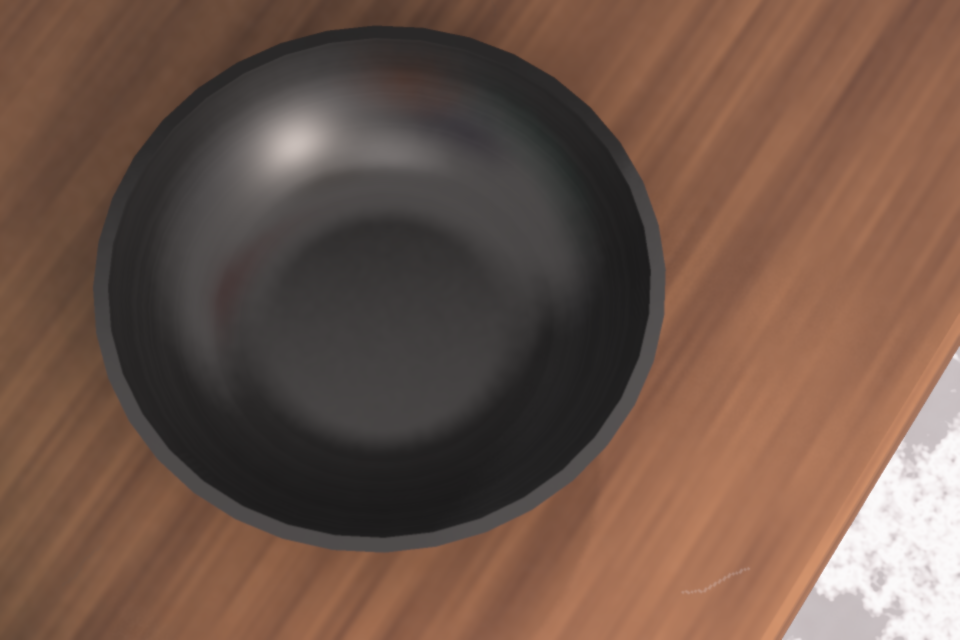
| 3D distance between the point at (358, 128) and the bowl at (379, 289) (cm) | 3.5 |
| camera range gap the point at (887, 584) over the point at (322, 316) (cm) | 79.2 |
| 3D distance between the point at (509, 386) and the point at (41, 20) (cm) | 13.7 |
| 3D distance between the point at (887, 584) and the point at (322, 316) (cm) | 83.8 |
